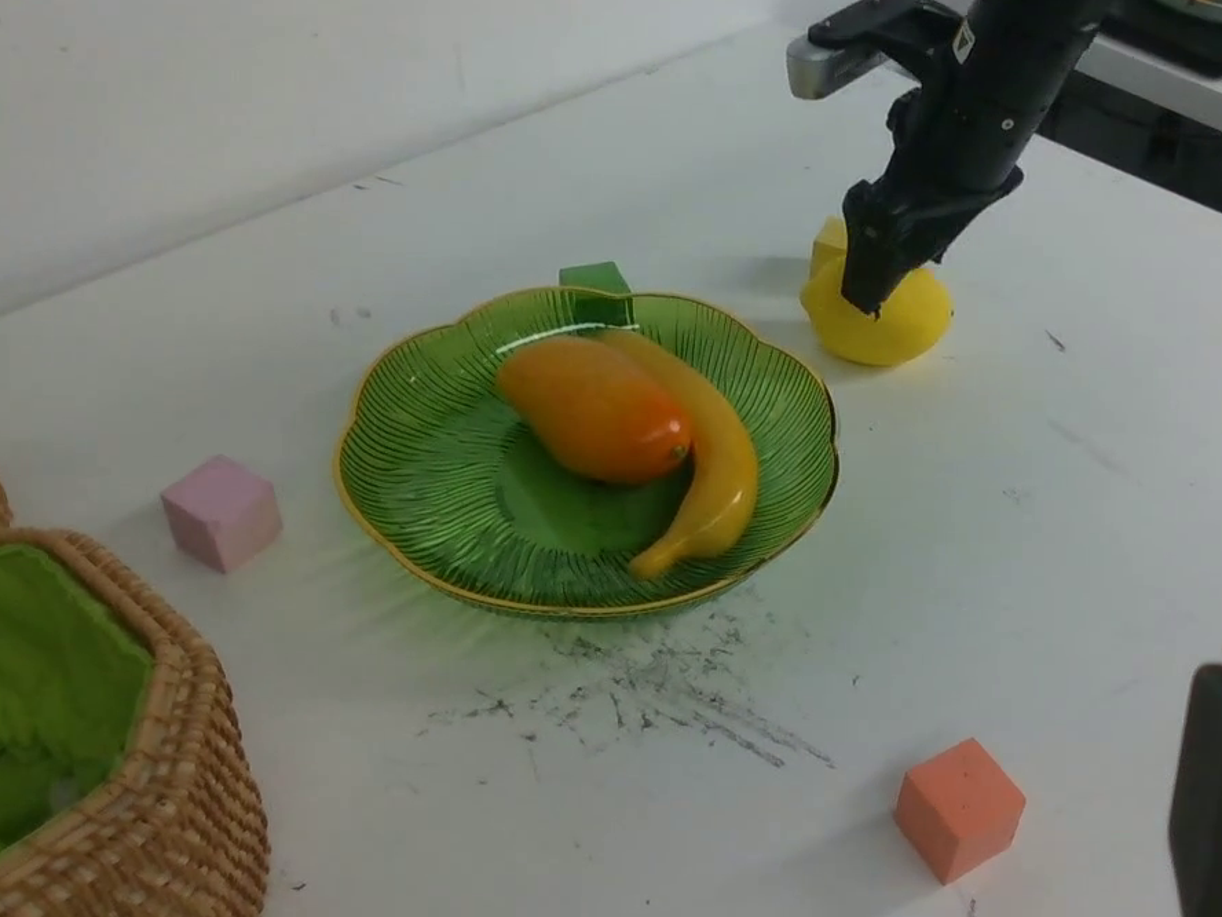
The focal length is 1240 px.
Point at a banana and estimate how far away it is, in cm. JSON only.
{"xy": [709, 523], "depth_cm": 59.2}
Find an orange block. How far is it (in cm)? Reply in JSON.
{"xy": [961, 803], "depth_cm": 49.3}
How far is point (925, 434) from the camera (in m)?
0.739
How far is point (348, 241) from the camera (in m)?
0.823
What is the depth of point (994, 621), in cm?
62.9
